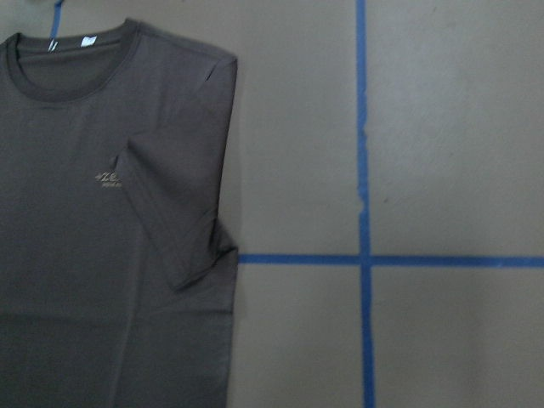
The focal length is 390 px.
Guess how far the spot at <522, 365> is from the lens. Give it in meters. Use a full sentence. From the lens, the spot at <522, 365> is about 0.314 m away.
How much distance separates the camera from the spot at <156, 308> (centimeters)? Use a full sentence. The spot at <156, 308> lies at roughly 39.2 cm from the camera.
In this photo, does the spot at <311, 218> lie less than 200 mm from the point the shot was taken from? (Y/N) N
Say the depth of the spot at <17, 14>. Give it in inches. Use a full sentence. The range from the camera to the spot at <17, 14> is 21.6 in.
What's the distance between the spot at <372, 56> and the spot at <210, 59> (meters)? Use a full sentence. The distance separating the spot at <372, 56> and the spot at <210, 59> is roughly 0.183 m.
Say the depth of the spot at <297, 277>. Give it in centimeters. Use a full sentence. The spot at <297, 277> is at a depth of 37.1 cm.
